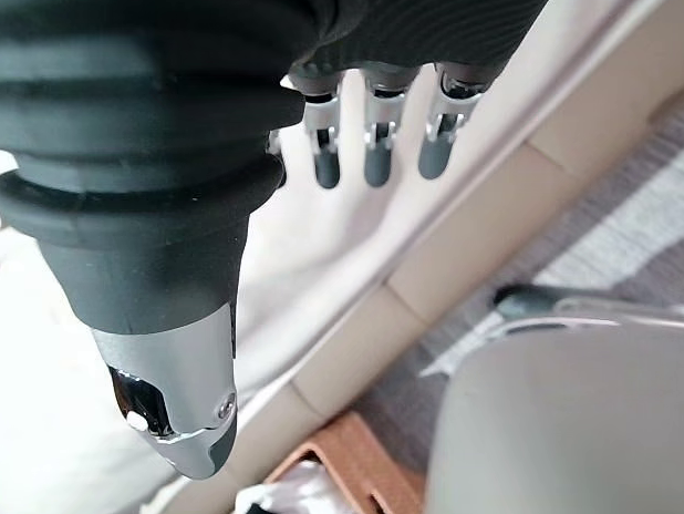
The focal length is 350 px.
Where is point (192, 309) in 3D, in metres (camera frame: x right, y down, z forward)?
(-0.029, 0.010, 0.066)

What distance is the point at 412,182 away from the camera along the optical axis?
1.248ft

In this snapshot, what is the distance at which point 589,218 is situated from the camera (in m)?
0.570

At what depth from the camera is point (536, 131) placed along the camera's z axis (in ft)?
1.321

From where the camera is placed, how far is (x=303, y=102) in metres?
0.070

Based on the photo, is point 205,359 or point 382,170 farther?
point 382,170

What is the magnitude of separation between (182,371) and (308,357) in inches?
17.54

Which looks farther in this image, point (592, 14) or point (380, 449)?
point (380, 449)

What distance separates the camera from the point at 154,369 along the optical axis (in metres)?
0.067

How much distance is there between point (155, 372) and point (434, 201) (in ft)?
1.268

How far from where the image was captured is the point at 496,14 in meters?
0.086

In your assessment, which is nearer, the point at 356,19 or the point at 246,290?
the point at 356,19

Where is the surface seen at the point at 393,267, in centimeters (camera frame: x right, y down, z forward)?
(6.7, 1.4, 45.8)

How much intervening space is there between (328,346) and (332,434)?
0.448 ft

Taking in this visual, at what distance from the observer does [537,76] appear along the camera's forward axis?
1.182 ft

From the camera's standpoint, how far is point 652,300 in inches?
20.55

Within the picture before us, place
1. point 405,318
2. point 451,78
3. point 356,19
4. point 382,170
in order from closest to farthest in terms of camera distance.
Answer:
1. point 356,19
2. point 451,78
3. point 382,170
4. point 405,318

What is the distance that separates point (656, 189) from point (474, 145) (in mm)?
352

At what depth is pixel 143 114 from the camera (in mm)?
44

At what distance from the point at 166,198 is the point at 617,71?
1.594 ft

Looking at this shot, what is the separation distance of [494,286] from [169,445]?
62.8 cm

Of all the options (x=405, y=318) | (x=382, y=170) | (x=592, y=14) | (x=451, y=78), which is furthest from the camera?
(x=405, y=318)

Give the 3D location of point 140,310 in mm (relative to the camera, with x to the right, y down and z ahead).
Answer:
(-36, 10, 61)
